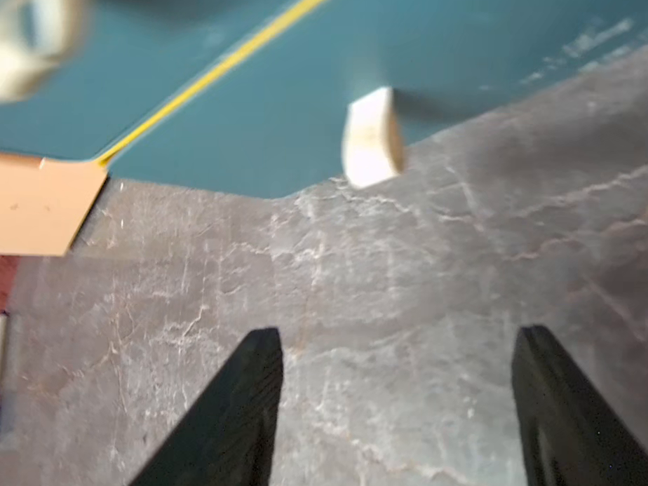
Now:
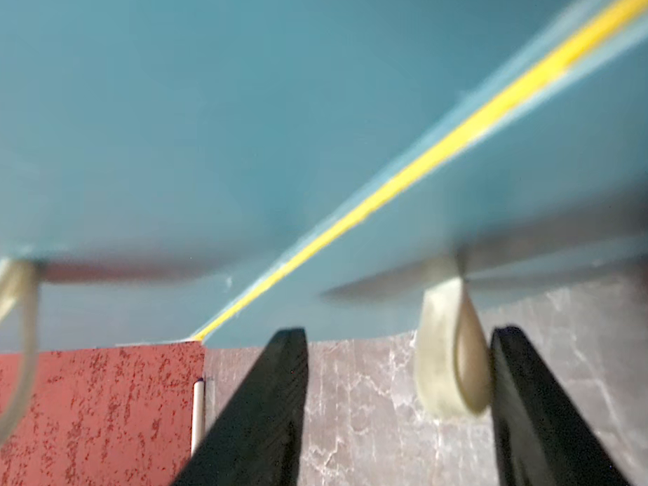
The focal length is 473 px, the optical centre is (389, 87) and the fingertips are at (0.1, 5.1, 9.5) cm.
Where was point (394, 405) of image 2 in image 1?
[272, 257]
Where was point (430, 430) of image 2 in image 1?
[309, 265]
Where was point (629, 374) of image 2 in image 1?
[485, 172]
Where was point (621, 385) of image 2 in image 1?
[478, 181]
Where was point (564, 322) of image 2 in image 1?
[441, 150]
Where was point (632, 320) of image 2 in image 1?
[493, 136]
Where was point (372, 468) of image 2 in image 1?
[241, 317]
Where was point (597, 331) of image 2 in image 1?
[466, 150]
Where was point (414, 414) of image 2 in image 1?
[294, 258]
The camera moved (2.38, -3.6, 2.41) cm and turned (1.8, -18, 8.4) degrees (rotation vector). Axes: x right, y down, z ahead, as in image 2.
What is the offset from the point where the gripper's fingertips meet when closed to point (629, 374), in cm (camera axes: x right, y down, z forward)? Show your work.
Match in image 1: (485, 172)
Lens distortion: small
Corrected for the turn = (485, 172) rotated by (-1.8, 18, -8.4) degrees = (672, 171)
Parallax in y = 171 − 374 = -203 px
Pixels from centre = 171 − 87 = 84 px
Depth = (focal length × move down − pixels from centre × move ahead) / parallax = (473 × (-3.6) − 84 × 2.41) / (-203) = (-1702.8 − 202.44) / (-203) = -1905.24 / (-203) = 9.4 cm
Right of the camera ≈ 4.8 cm
Down from the camera ≈ 5.3 cm
From the fingertips = (right, down, depth) − fingertips = (4.8, 5.3, 9.4) − (0.1, 5.1, 9.5) = (4.7, 0.2, -0.1) cm
Between the fingers? maybe
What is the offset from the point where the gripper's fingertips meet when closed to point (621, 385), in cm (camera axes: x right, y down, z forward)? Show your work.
Match in image 1: (478, 181)
Lens distortion: small
Corrected for the turn = (478, 181) rotated by (-1.8, 18, -8.4) degrees = (665, 182)
Parallax in y = 182 − 385 = -203 px
Pixels from centre = 182 − 87 = 95 px
Depth = (focal length × move down − pixels from centre × move ahead) / parallax = (473 × (-3.6) − 95 × 2.41) / (-203) = (-1702.8 − 228.95) / (-203) = -1931.75 / (-203) = 9.5 cm
Right of the camera ≈ 4.7 cm
Down from the camera ≈ 5.6 cm
From the fingertips = (right, down, depth) − fingertips = (4.7, 5.6, 9.5) − (0.1, 5.1, 9.5) = (4.6, 0.5, 0.0) cm
Between the fingers? maybe
